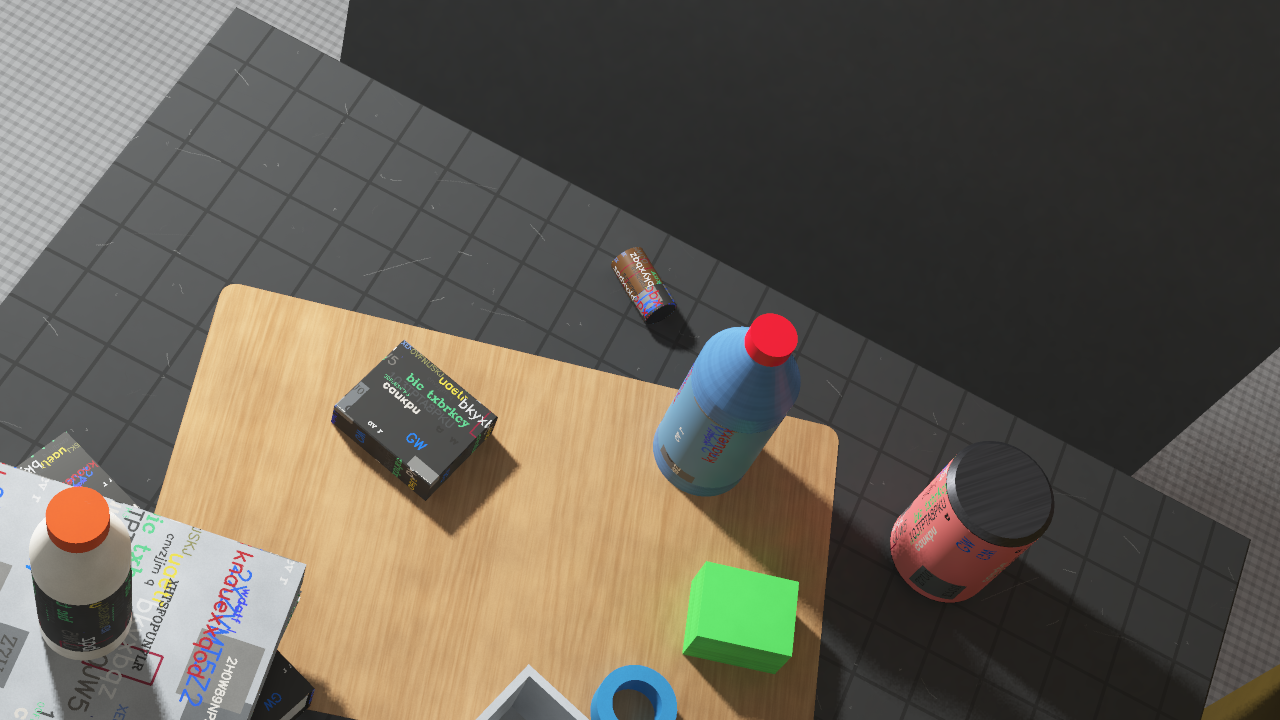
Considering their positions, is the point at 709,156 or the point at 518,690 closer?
the point at 518,690

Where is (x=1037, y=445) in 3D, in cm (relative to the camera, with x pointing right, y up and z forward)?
(28.8, -6.2, 130.5)

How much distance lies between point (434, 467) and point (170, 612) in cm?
20.6

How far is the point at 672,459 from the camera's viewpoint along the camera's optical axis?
47.19 inches

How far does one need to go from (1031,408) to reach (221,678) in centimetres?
93.7

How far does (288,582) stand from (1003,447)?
46.2 cm

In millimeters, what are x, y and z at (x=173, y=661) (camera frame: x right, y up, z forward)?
(-260, -168, 1003)

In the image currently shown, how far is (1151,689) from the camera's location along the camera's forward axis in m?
1.23

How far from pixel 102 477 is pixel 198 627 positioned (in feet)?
0.43

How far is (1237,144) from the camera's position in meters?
1.35

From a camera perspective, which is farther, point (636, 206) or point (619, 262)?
point (636, 206)

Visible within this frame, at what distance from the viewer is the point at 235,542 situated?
1.04 meters

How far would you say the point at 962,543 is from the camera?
1.15 m

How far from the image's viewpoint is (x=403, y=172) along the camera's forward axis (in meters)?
1.28

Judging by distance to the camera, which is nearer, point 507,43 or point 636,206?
point 507,43

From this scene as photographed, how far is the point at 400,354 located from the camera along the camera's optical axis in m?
1.19

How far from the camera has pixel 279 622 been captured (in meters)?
1.03
